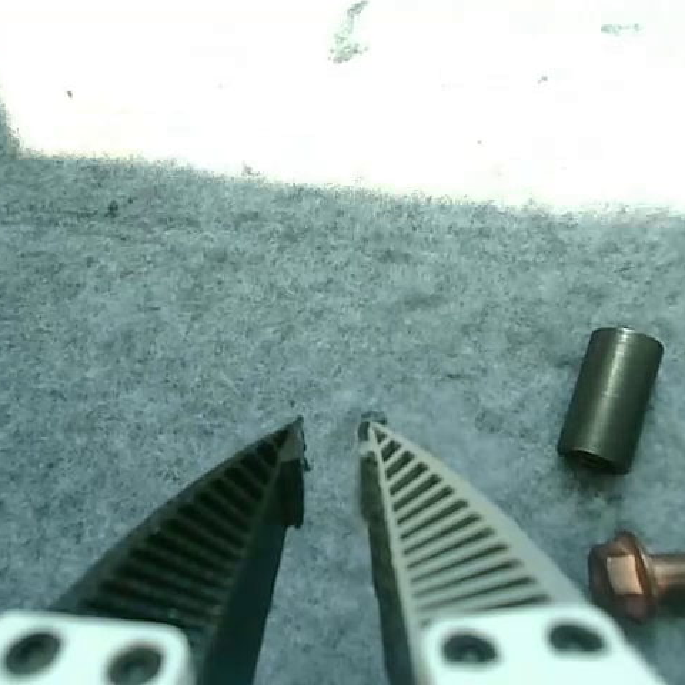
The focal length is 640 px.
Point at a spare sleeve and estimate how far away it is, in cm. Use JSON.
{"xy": [611, 398], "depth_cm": 15.9}
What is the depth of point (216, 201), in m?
0.21
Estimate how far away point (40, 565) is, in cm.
17.8
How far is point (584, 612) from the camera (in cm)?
7.3
